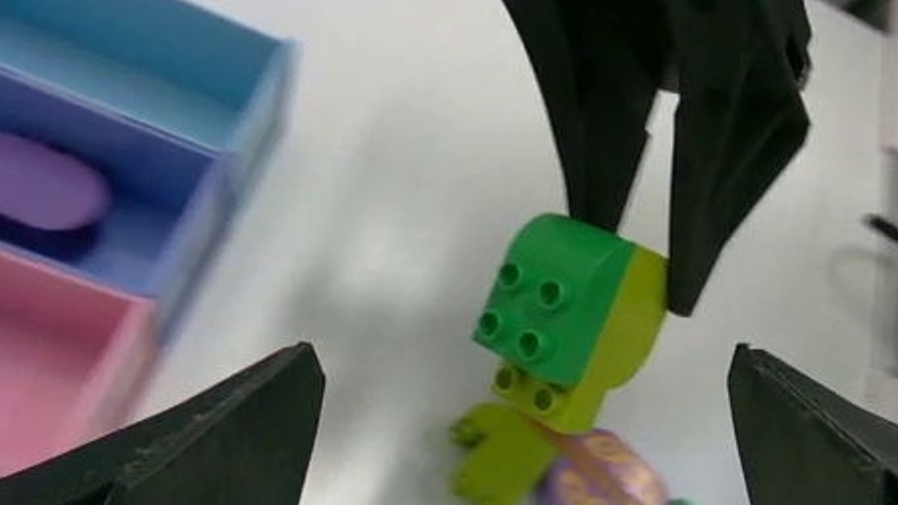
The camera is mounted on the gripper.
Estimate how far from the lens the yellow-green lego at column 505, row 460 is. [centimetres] 37.5 centimetres
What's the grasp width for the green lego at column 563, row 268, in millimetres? 36 millimetres
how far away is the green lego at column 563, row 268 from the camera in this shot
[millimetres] 231 millimetres
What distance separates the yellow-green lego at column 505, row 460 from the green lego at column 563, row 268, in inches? 6.8 inches
